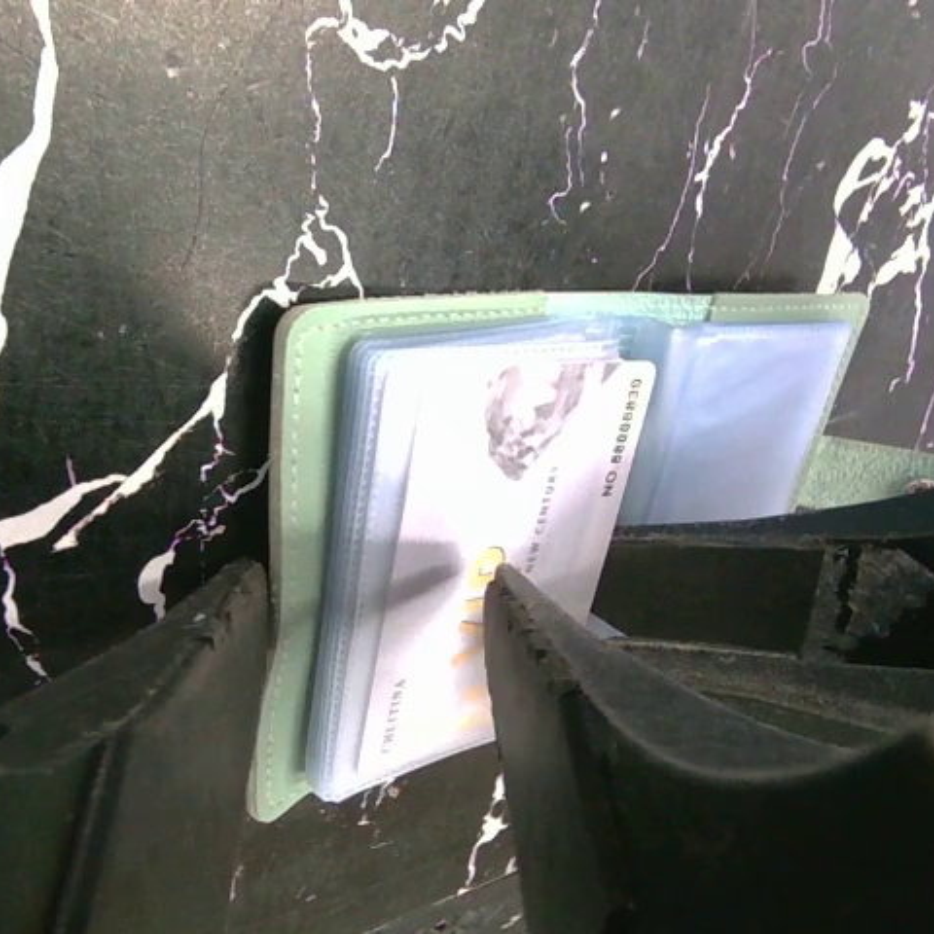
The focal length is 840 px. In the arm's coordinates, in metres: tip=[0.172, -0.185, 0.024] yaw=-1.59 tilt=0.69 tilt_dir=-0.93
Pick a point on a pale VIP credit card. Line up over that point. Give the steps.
Pale VIP credit card: at (528, 427)
Where the gripper would land: (370, 575)
Error right in the image ≈ 0.031 m
Error up in the image ≈ 0.024 m
Image right, in the arm's axes = (cos(yaw), sin(yaw)) = (cos(-1.59), sin(-1.59)) = (-0.019, -1.000)
Image up, in the arm's axes = (-sin(yaw), cos(yaw)) = (1.000, -0.019)
Move = error right * image right + error up * image up = 0.031 * (-0.019, -1.000) + 0.024 * (1.000, -0.019) = (0.023, -0.031) m
Goal = tip + move = (0.172, -0.185) + (0.023, -0.031) = (0.195, -0.216) m
Distance to move = sqrt(0.023^2 + (-0.031)^2) = 0.039 m
Lined up already (within 0.02 m)? 0.039 >= 0.02, so no
